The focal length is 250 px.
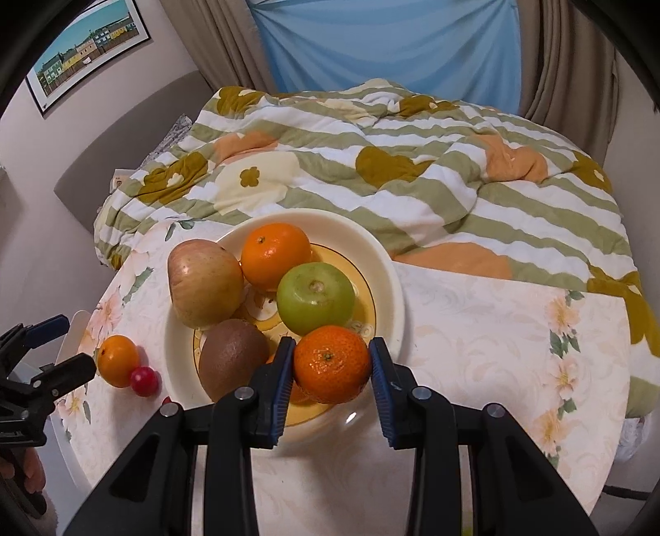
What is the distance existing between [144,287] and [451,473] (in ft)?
1.198

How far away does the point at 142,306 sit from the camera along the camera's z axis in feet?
0.841

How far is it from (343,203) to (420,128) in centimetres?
40.8

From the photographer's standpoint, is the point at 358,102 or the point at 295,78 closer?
the point at 358,102

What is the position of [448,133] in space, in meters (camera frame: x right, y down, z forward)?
(0.341, -0.429, 0.583)

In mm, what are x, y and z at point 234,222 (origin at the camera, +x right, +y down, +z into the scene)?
(-239, -147, 589)

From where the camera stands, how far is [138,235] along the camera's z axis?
2.316 feet

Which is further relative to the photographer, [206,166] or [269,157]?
[206,166]

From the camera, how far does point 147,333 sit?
232mm

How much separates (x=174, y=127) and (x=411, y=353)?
5.010 feet

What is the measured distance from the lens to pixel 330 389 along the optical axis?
0.093 meters

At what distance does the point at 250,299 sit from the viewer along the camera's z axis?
214mm

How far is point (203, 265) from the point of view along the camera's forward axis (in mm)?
160

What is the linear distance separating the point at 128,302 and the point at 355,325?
312mm

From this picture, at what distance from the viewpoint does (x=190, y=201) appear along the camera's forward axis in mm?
724

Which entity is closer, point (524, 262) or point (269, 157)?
point (524, 262)

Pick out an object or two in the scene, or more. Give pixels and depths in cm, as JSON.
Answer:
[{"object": "green fruit", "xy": [315, 297], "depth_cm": 14.8}, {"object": "small mandarin", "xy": [331, 363], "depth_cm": 9.6}, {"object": "plate", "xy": [385, 264], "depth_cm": 17.0}, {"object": "apple", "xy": [204, 283], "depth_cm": 15.8}, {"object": "kiwi", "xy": [231, 358], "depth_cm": 14.4}]

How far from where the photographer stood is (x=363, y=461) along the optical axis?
13.4cm
